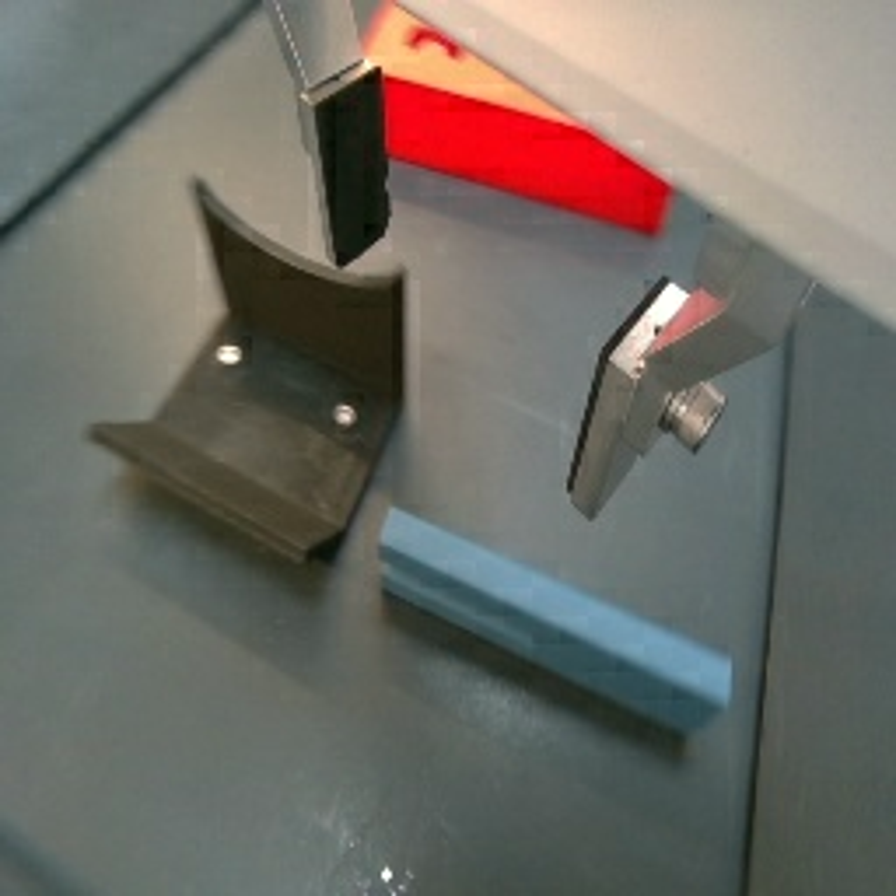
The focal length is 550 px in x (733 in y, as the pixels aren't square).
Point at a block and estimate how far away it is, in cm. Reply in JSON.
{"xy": [663, 677], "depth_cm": 21.8}
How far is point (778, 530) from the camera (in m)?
0.286
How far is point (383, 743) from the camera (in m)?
0.239
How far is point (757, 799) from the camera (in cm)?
22.9
